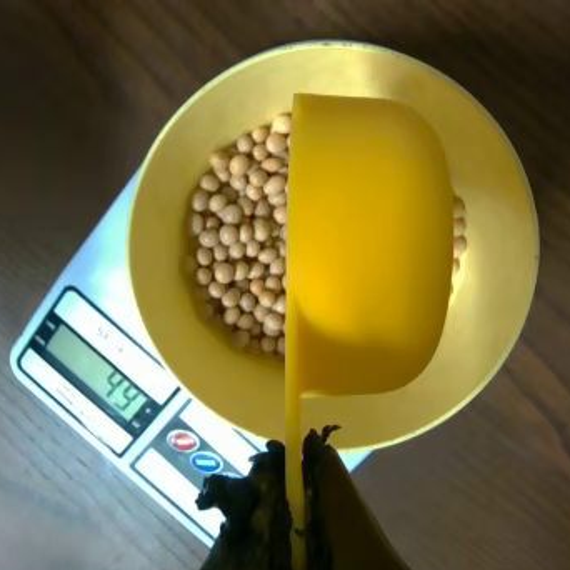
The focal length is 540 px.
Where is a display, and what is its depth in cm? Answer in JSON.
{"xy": [94, 372], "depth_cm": 24.7}
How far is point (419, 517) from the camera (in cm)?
25.5
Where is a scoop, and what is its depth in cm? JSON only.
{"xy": [369, 167], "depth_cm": 10.0}
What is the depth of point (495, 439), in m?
0.243
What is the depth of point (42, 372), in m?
0.253
